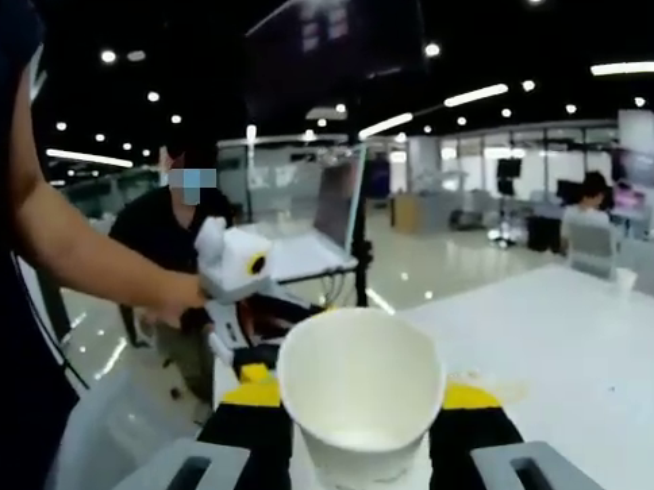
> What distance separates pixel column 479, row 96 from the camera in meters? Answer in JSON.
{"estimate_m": 3.73}
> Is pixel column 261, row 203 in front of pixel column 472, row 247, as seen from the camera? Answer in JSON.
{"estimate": false}
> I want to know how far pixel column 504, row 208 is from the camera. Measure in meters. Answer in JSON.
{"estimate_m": 5.17}
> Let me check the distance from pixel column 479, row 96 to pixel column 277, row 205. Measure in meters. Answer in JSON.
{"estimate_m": 4.66}
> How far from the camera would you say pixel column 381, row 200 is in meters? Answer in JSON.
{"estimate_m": 6.38}
